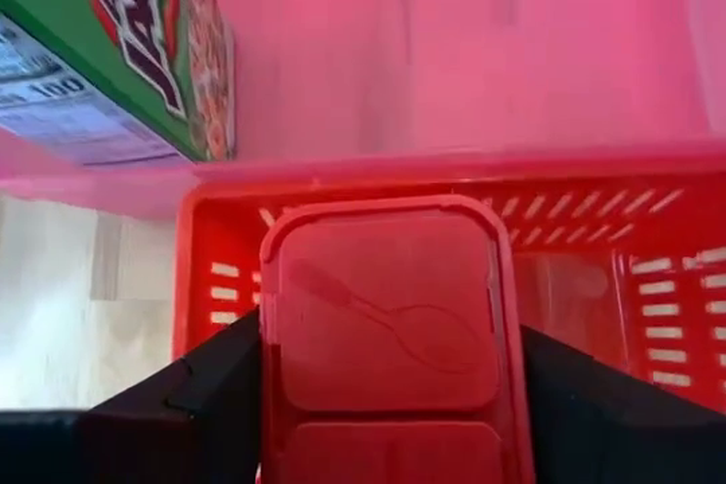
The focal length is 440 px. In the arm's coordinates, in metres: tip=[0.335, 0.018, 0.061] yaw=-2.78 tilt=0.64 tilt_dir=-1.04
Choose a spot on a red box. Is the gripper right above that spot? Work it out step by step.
Red box: pixel (386, 309)
Where the gripper would land: (374, 322)
Gap right in the picture ≈ 0.003 m
Gap up in the picture ≈ -0.001 m
Picture right, in the arm's axes = (cos(yaw), sin(yaw)) = (cos(-2.78), sin(-2.78)) = (-0.935, -0.354)
Picture up, in the arm's axes = (-sin(yaw), cos(yaw)) = (0.354, -0.935)
Move = gap right · picture right + gap up · picture up = 0.003 · (-0.935, -0.354) + (-0.001) · (0.354, -0.935) = (-0.003, 0.000) m
New position = tip + move = (0.335, 0.018) + (-0.003, 0.000) = (0.332, 0.018) m
Length of the move = √((-0.003)² + 0.000²) = 0.003 m
Lined up (within 0.02 m)? 0.003 < 0.02, so yes
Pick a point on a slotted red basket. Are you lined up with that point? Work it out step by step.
Slotted red basket: pixel (654, 269)
Where the gripper would land: (374, 322)
Gap right in the picture ≈ 0.087 m
Gap up in the picture ≈ 0.019 m
Picture right, in the arm's axes = (cos(yaw), sin(yaw)) = (cos(-2.78), sin(-2.78)) = (-0.935, -0.354)
Picture up, in the arm's axes = (-sin(yaw), cos(yaw)) = (0.354, -0.935)
Move = gap right · picture right + gap up · picture up = 0.087 · (-0.935, -0.354) + 0.019 · (0.354, -0.935) = (-0.075, -0.049) m
New position = tip + move = (0.335, 0.018) + (-0.075, -0.049) = (0.260, -0.031) m
Length of the move = √((-0.075)² + (-0.049)²) = 0.090 m
Lined up (within 0.02 m)? 0.090 ≥ 0.02, so no
